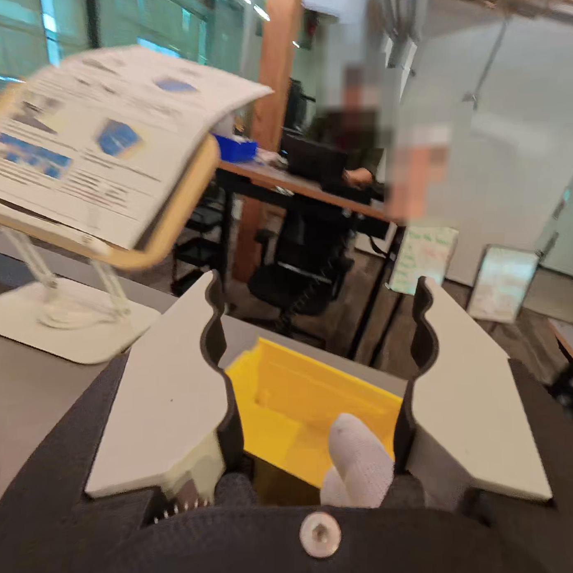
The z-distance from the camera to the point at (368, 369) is 0.60 metres.
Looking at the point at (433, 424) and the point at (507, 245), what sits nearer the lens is the point at (433, 424).
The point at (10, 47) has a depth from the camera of 5.12 metres.
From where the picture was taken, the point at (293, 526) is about 0.05 metres away.
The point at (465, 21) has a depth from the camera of 3.46 metres.
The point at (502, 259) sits 1.34 metres from the camera.
